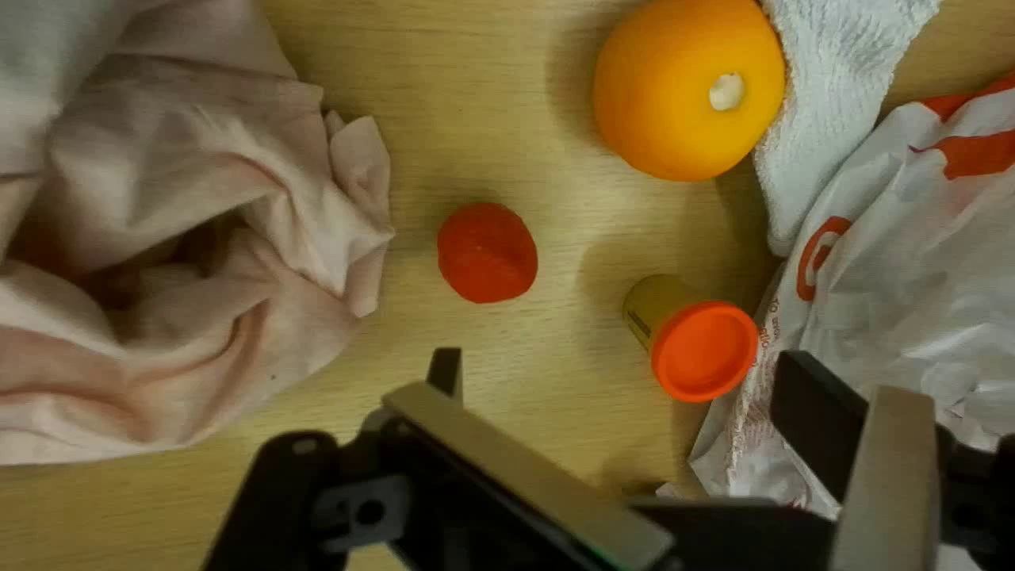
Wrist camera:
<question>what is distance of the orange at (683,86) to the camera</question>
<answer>about 20.8 cm</answer>
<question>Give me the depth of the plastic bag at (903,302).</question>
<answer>about 28.5 cm</answer>
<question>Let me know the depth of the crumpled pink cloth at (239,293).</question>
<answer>about 20.7 cm</answer>
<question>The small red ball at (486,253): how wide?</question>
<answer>about 4.2 cm</answer>
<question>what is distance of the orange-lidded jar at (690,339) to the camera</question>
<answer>about 27.0 cm</answer>
